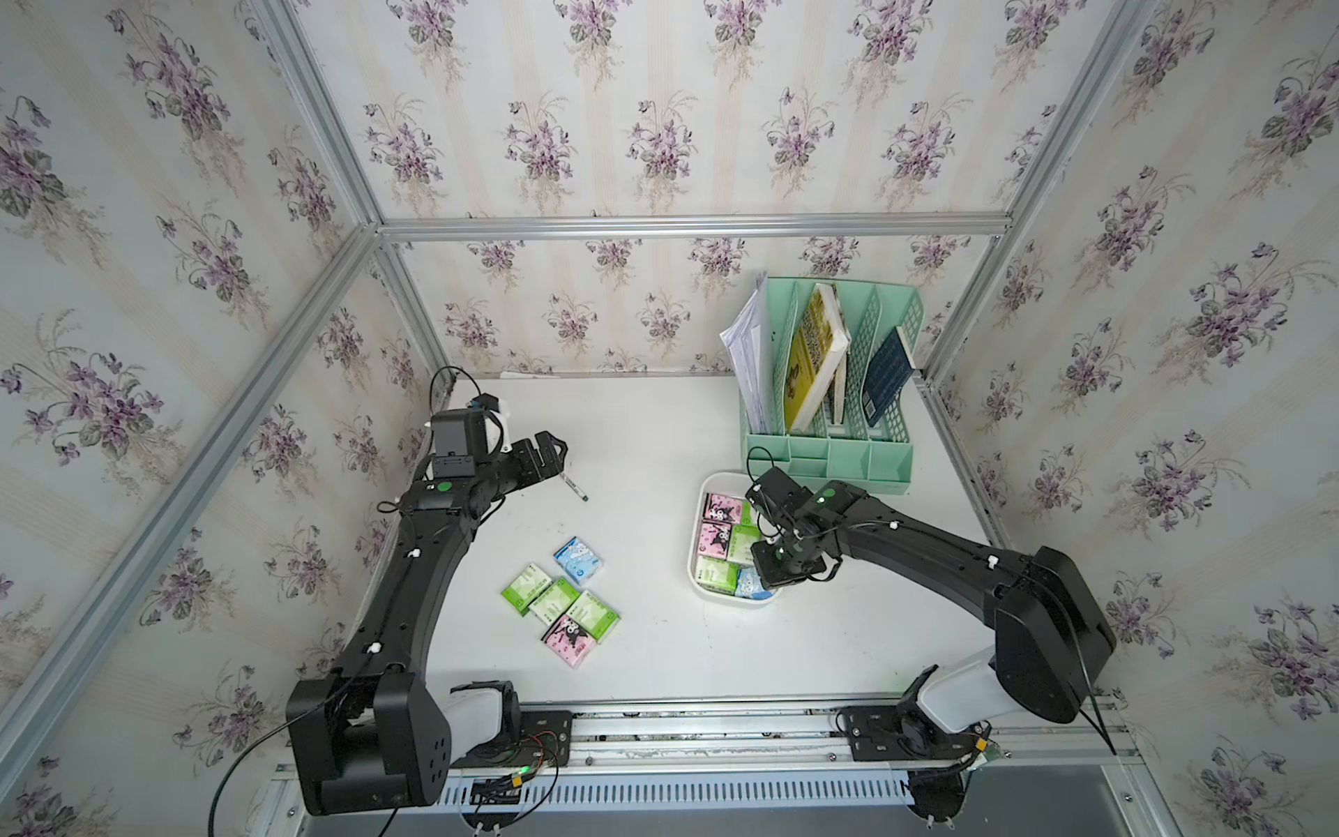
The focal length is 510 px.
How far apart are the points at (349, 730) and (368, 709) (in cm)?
3.8
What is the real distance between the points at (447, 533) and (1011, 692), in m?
0.563
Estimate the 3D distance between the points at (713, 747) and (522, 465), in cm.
49.7
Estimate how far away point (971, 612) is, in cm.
48.5
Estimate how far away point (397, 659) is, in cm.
41.5
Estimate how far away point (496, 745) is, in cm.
68.0
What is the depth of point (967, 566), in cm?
48.1
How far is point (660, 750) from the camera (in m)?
0.742
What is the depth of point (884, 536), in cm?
54.6
